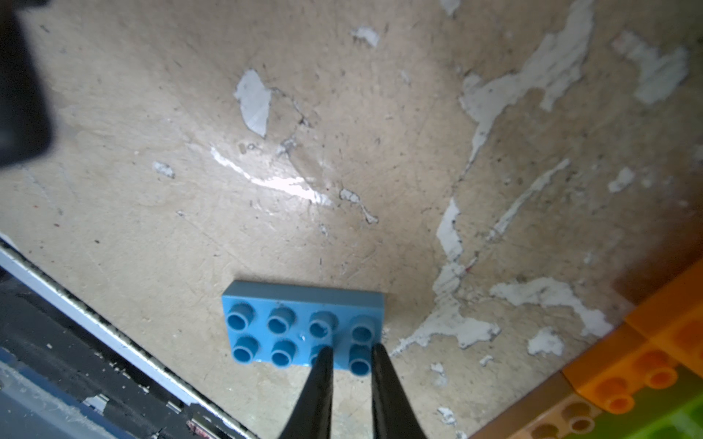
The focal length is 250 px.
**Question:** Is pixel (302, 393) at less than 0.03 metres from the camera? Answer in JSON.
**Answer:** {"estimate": false}

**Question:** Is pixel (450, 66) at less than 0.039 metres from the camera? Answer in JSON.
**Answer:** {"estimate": false}

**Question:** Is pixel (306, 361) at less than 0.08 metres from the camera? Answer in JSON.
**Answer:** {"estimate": false}

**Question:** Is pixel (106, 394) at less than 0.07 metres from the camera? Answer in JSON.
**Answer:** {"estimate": false}

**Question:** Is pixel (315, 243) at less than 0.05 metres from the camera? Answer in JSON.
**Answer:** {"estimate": false}

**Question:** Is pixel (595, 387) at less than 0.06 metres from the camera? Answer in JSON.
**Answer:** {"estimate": false}

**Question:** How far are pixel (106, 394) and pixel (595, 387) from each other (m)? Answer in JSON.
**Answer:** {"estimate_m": 0.241}

